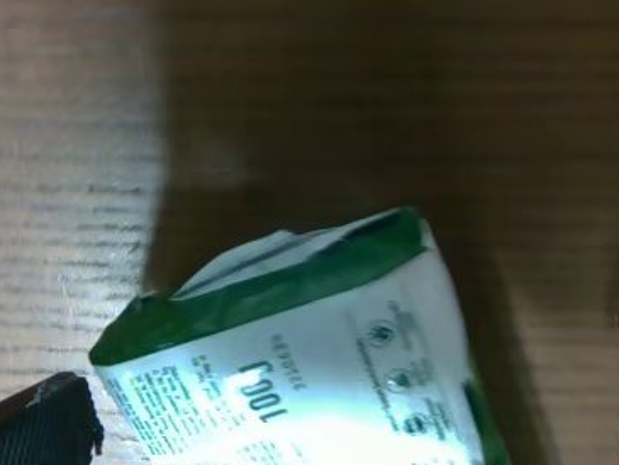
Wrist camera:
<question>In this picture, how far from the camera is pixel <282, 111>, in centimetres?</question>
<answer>9.7</answer>
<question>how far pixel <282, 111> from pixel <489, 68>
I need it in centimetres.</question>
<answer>3.6</answer>
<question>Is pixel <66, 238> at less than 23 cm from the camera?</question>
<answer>yes</answer>
